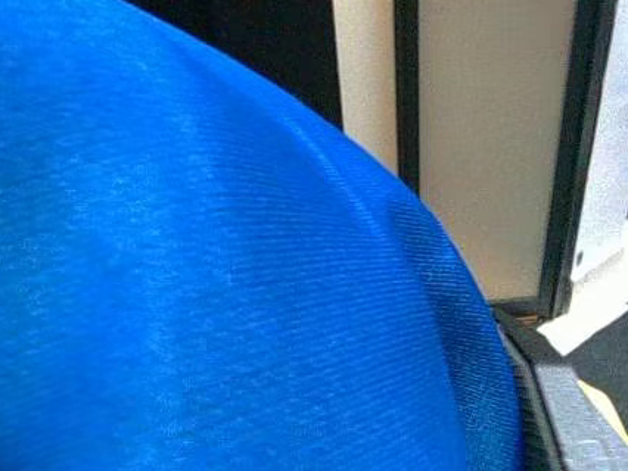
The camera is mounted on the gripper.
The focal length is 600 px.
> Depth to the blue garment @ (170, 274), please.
5.8 centimeters
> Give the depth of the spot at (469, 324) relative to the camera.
7.6 centimeters
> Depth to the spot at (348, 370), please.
6.0 centimeters
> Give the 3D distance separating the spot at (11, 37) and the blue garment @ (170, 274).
3.1 centimeters
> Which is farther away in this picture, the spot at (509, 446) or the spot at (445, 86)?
The spot at (445, 86)
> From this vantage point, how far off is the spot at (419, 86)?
88.3 centimeters
